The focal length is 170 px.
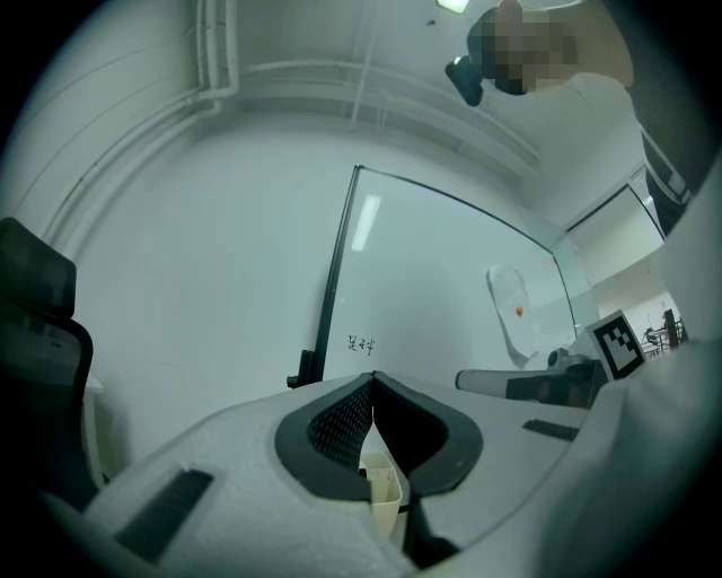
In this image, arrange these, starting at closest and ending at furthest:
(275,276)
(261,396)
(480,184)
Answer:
(261,396)
(275,276)
(480,184)

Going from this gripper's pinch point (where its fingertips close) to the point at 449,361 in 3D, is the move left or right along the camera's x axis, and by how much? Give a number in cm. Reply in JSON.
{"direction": "right", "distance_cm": 16.8}

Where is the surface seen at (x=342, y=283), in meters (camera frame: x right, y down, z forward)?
(-0.045, -0.010, 0.332)

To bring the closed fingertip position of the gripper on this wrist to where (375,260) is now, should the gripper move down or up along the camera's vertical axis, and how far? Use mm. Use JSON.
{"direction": "up", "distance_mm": 116}

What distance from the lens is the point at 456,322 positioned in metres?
0.361

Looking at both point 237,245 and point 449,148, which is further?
point 449,148

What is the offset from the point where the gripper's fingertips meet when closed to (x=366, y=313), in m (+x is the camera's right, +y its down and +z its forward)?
(-0.007, -0.007, 0.211)

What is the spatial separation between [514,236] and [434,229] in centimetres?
48.9

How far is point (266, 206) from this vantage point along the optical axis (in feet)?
1.191

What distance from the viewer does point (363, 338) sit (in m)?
0.303

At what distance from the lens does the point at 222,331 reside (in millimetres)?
248

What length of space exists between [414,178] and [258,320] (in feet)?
4.480

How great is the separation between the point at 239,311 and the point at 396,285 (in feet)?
1.026

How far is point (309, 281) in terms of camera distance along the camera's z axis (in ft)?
1.049

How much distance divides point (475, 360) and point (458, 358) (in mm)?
54

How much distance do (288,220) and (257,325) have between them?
24.1cm

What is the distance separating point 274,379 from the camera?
24.4 centimetres

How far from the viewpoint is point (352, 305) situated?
321mm

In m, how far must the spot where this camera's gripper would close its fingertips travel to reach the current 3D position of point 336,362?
0.191

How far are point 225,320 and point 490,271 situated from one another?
67.1cm

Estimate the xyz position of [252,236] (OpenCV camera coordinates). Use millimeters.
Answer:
(-248, -115, 326)

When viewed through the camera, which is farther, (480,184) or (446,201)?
(480,184)

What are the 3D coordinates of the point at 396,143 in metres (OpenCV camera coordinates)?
(0.301, -1.414, 1.358)

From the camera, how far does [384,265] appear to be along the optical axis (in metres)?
0.370

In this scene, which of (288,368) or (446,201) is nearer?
(288,368)

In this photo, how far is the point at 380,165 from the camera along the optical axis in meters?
1.117

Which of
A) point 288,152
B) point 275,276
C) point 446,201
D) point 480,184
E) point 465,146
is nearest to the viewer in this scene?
point 275,276
